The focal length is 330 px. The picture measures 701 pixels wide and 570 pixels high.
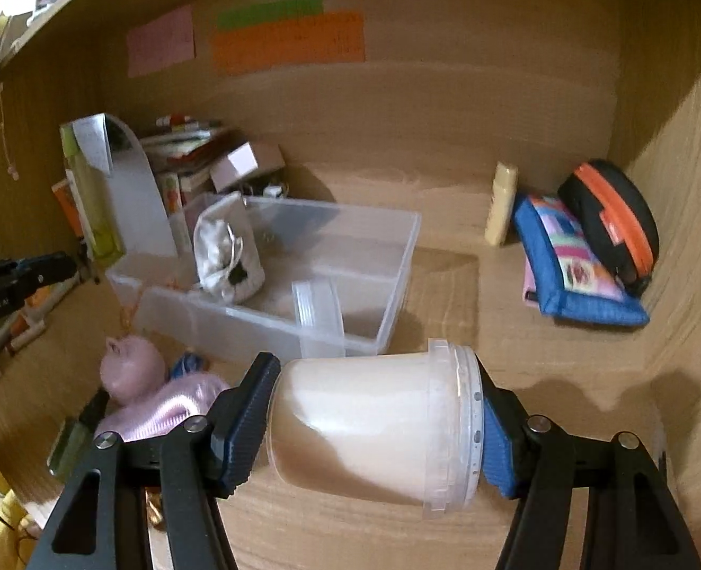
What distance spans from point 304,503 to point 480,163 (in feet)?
1.295

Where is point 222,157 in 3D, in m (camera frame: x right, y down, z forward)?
(-0.174, -0.170, 0.395)

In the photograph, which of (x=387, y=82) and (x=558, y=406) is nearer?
(x=558, y=406)

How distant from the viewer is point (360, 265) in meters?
0.352

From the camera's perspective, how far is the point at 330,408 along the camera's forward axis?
9.3cm

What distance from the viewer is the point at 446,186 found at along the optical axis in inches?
15.52

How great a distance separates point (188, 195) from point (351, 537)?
38.7cm

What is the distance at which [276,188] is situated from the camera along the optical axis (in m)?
0.389

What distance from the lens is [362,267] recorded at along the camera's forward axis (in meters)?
0.352

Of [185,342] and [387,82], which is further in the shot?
[387,82]

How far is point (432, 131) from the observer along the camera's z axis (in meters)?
0.354

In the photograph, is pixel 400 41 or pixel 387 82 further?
pixel 387 82

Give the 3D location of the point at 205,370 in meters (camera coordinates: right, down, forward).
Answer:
(-0.125, 0.074, 0.256)

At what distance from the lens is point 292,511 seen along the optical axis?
0.168m

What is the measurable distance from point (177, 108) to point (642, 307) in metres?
0.639

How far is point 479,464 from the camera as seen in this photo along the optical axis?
7.7 cm

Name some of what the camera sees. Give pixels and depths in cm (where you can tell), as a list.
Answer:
- clear round lid (319,318)
- wooden desk (556,348): 25.1 cm

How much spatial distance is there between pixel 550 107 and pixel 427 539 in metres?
0.432
